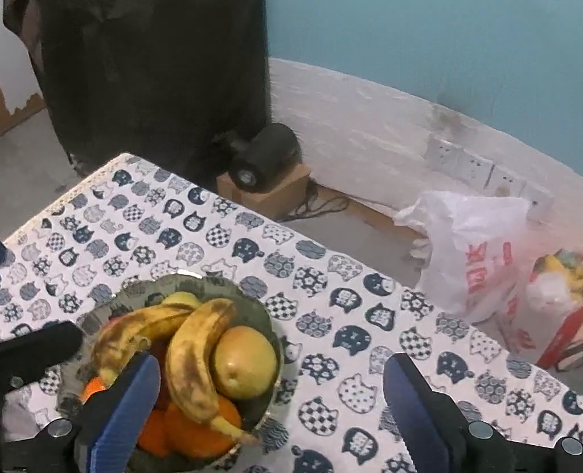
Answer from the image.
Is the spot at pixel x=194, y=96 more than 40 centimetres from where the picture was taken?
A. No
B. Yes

B

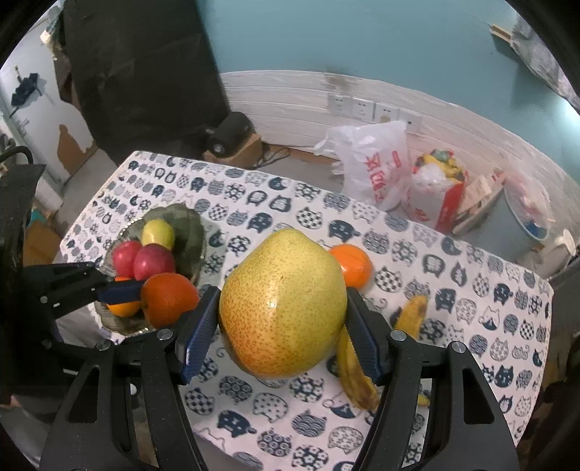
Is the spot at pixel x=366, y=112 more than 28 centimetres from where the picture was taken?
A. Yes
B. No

A

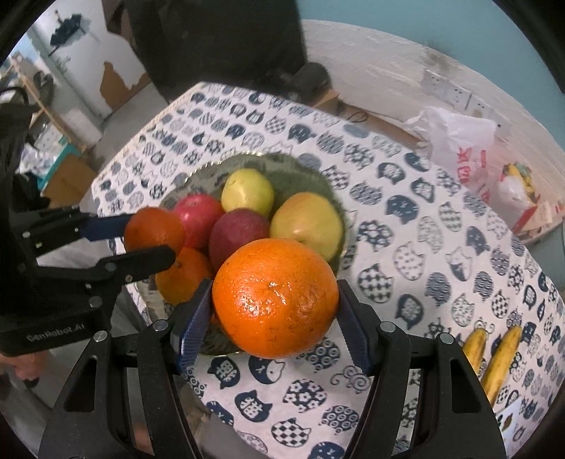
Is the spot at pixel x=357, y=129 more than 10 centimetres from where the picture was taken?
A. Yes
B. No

A

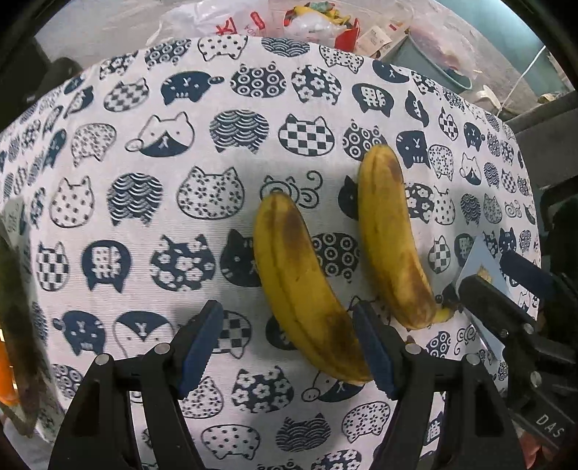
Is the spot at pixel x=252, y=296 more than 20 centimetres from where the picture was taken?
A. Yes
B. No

B

